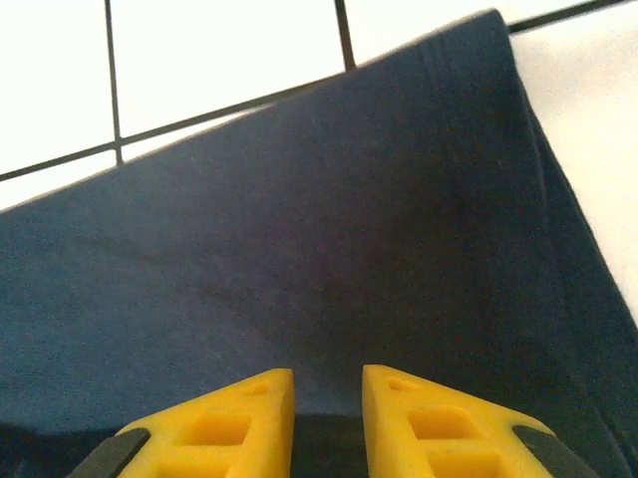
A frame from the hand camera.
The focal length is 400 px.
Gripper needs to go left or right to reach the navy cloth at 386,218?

right

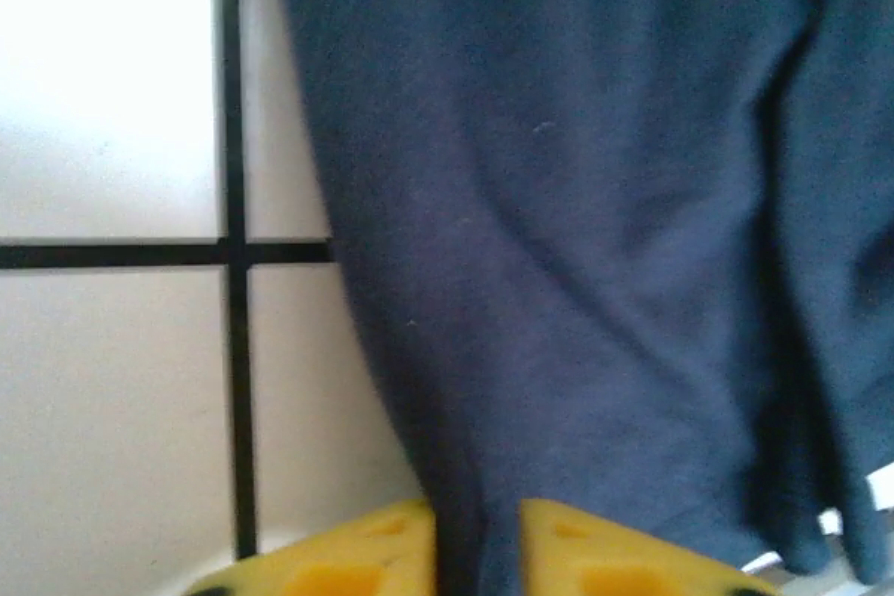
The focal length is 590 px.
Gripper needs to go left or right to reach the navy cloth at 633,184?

right

